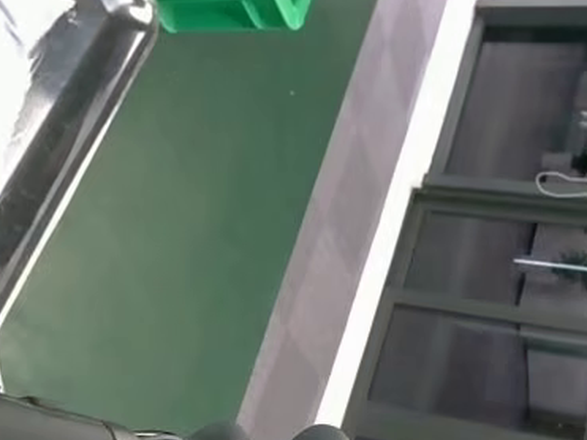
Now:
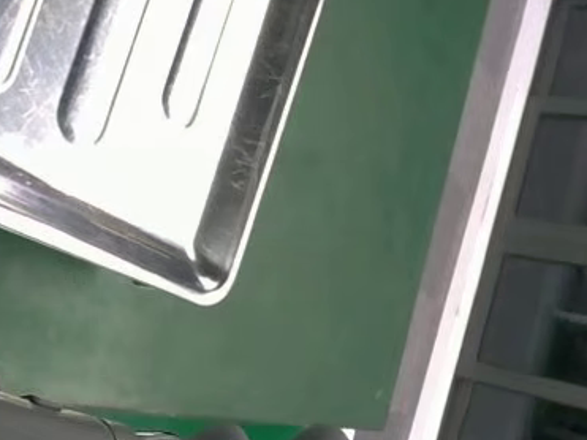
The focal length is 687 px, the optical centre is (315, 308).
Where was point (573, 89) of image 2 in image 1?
[426, 284]
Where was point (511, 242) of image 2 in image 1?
[363, 427]
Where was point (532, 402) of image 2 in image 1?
out of view
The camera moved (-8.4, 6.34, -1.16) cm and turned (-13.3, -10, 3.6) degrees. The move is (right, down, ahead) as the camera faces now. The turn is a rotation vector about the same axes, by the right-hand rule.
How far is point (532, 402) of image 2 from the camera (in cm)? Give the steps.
Same point in image 1: out of view, so can't triangulate
Depth ~ 285.4 cm
